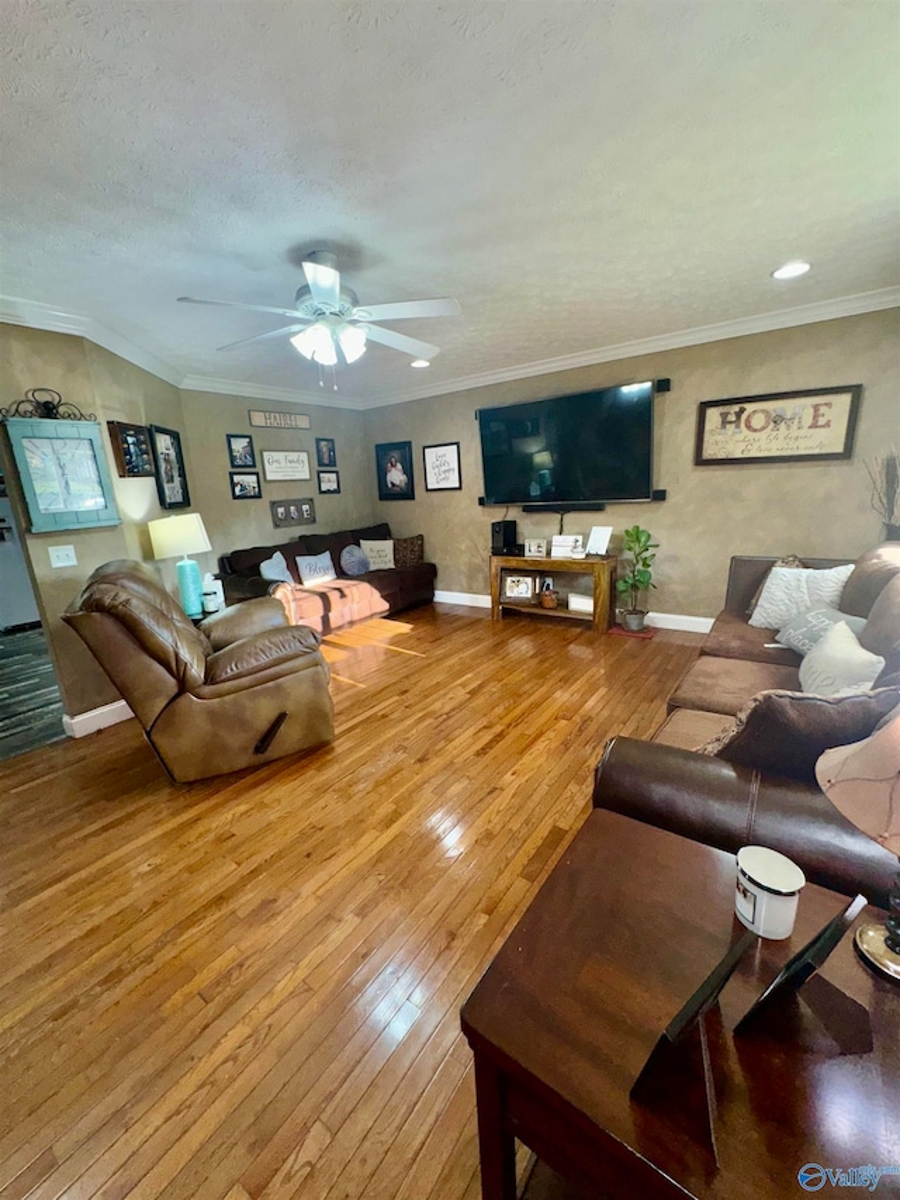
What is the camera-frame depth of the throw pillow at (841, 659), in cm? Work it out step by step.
Edge pixels: (855, 634), (803, 693)
Real size across the line of sight ≈ 30.7 cm
Apparent size = √((855 - 803)² + (693 - 634)²) = 79 px
Focal length ≈ 460 px
Depth = focal length · real size / apparent size = 460 · 30.7 / 79 = 178.8 cm
